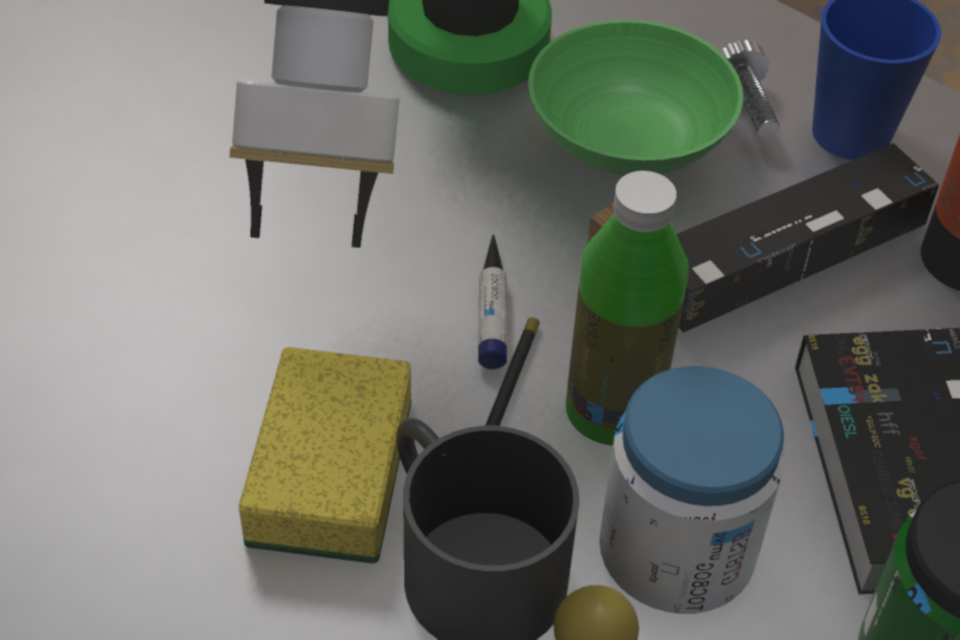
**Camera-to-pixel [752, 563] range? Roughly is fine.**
Roughly 81 centimetres from the viewpoint.

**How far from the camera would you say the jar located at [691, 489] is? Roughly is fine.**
The depth is 74 centimetres.

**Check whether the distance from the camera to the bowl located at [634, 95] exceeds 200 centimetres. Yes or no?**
No.

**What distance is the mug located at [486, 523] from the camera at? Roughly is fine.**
The mug located at [486, 523] sits about 85 centimetres away.

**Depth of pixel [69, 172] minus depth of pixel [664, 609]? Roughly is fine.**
21 centimetres behind.

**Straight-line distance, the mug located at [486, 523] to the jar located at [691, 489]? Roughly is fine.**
Roughly 15 centimetres in a straight line.

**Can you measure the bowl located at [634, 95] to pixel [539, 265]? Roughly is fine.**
Somewhere around 17 centimetres.

